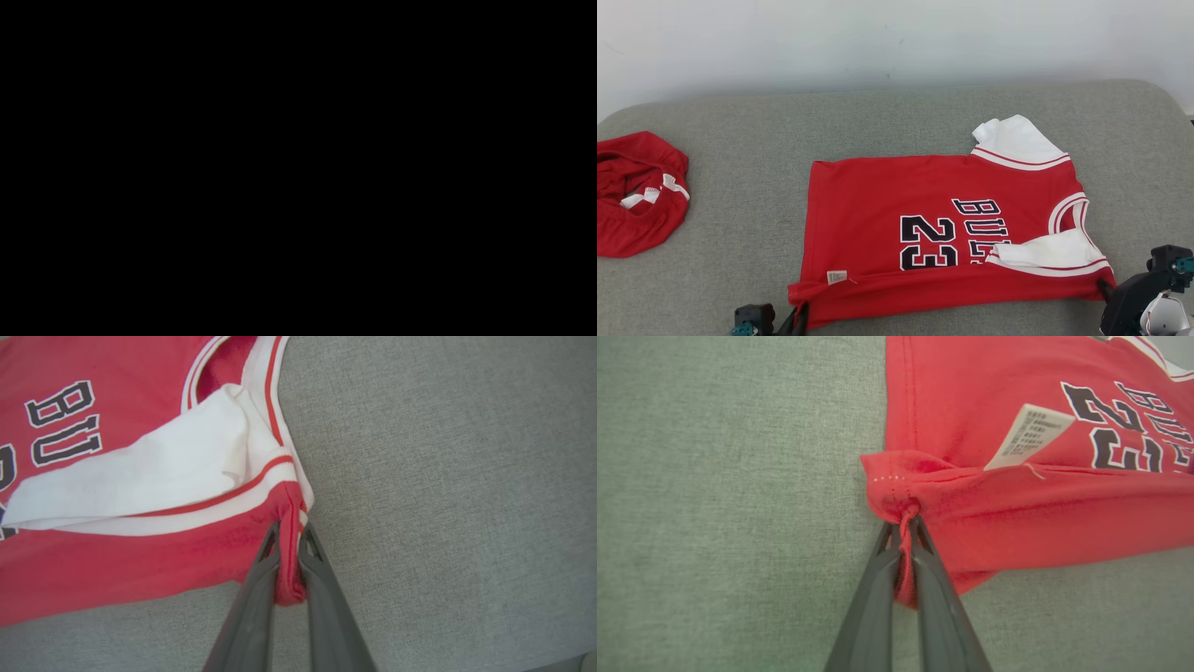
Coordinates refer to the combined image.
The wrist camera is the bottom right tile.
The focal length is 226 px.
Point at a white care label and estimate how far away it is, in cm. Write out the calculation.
Position in the image: (1027, 436)
Edge pixels: (984, 467), (1054, 410)
Span in pixels = √((1054 − 984)² + (467 − 410)²) = 90 px
Actual span ≈ 3.8 cm
Distance = focal length × actual span / span in pixels = 226 × 3.8 / 90 = 9.5 cm
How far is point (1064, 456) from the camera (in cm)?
14.3
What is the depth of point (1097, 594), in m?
0.125
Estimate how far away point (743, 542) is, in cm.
9.3
